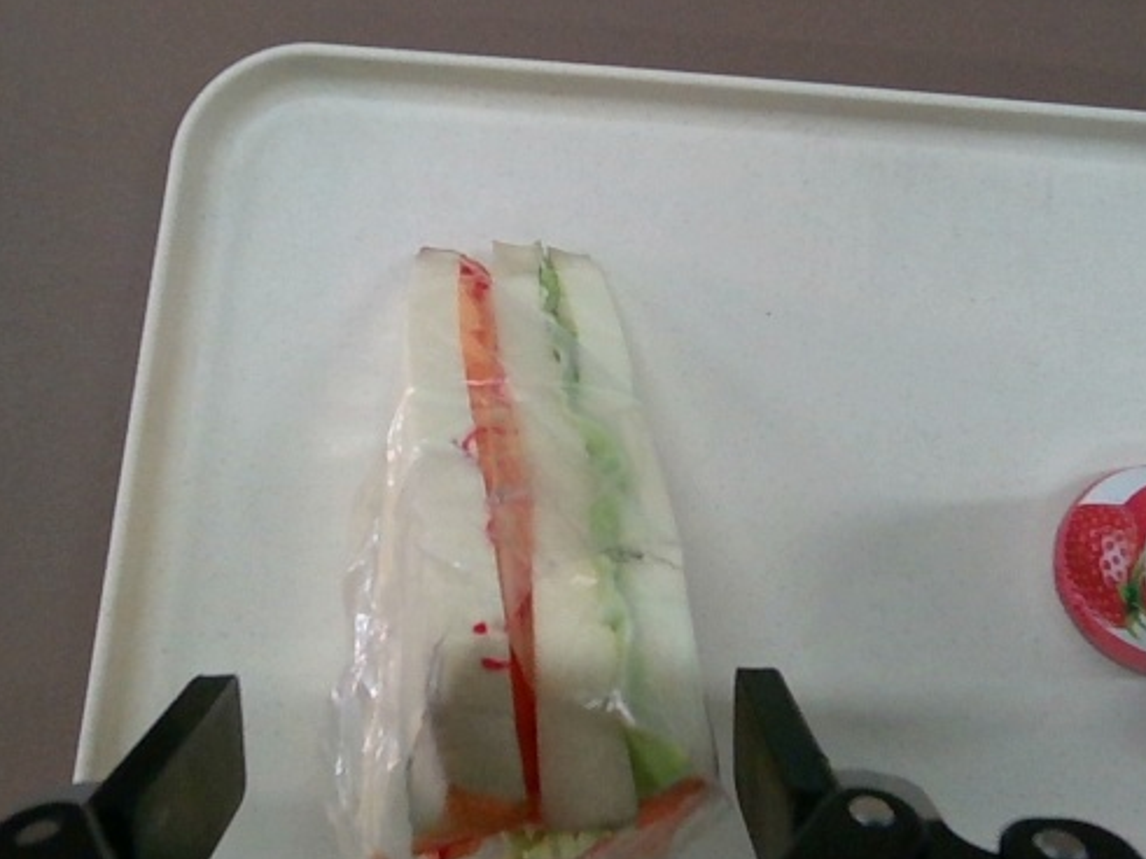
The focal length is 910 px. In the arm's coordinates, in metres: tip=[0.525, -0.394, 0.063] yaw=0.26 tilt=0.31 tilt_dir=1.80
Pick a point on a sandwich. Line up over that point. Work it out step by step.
Sandwich: pixel (523, 580)
Spot straight below the gripper: (481, 649)
Error right in the picture ≈ 0.009 m
Error up in the picture ≈ 0.014 m
Picture right, in the arm's axes = (cos(yaw), sin(yaw)) = (cos(0.26), sin(0.26)) = (0.966, 0.257)
Picture up, in the arm's axes = (-sin(yaw), cos(yaw)) = (-0.257, 0.966)
Move = error right × picture right + error up × picture up = 0.009 × (0.966, 0.257) + 0.014 × (-0.257, 0.966) = (0.005, 0.016) m
New position = tip + move = (0.525, -0.394) + (0.005, 0.016) = (0.530, -0.378) m
Distance to move = √(0.005² + 0.016²) = 0.017 m
Lined up before moving (within 0.02 m)? 0.017 < 0.02, so yes
